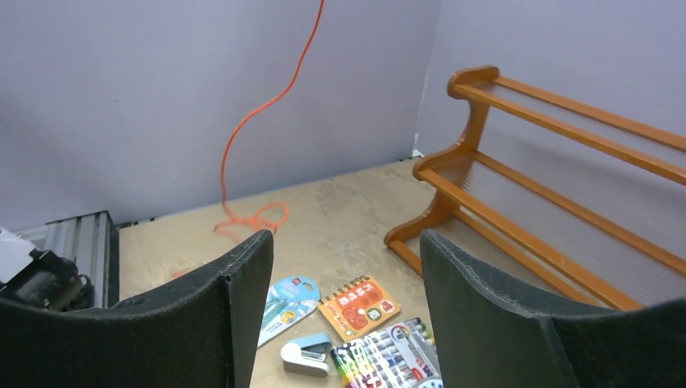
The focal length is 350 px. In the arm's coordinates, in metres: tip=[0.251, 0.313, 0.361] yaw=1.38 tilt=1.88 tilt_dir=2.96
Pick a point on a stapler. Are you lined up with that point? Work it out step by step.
Stapler: pixel (303, 352)
Going straight down, the gripper lands: below the image
Offset right in the image ≈ -0.046 m
Offset up in the image ≈ 0.150 m
Image right, in the arm's axes = (cos(yaw), sin(yaw)) = (cos(1.38), sin(1.38)) = (0.190, 0.982)
Image up, in the arm's axes = (-sin(yaw), cos(yaw)) = (-0.982, 0.190)
Move = offset right * image right + offset up * image up = -0.046 * (0.190, 0.982) + 0.150 * (-0.982, 0.190) = (-0.156, -0.017) m
New position = tip + move = (0.251, 0.313) + (-0.156, -0.017) = (0.095, 0.296) m
Length of the move = sqrt((-0.156)^2 + (-0.017)^2) = 0.157 m
Lined up (within 0.02 m)? 0.157 >= 0.02, so no
